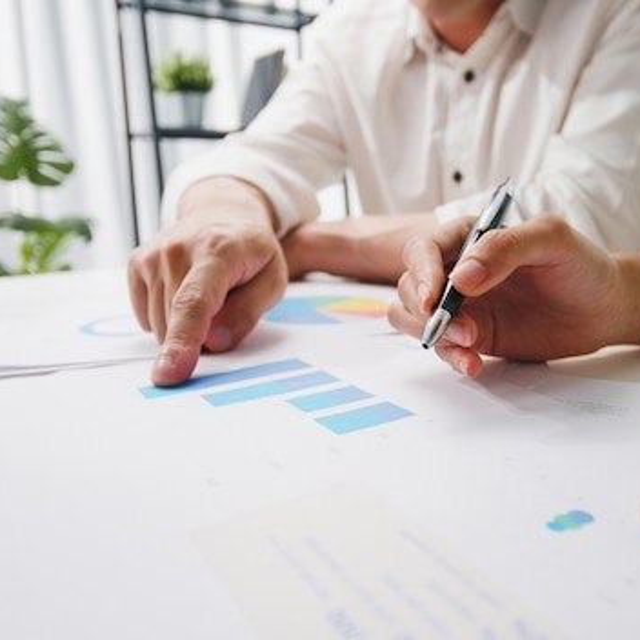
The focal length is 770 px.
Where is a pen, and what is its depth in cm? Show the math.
Location: (471, 239)
Endpoints: (426, 348), (510, 179)
Size in the image = sqrt((510 - 426)**2 + (348 - 179)**2) = 189 px
Physical size ~ 12.5 cm
Depth = focal length * physical size / size in the image = 770 * 12.5 / 189 = 50.9 cm
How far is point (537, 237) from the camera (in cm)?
50.5
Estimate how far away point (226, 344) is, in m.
0.639
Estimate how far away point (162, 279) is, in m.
0.657
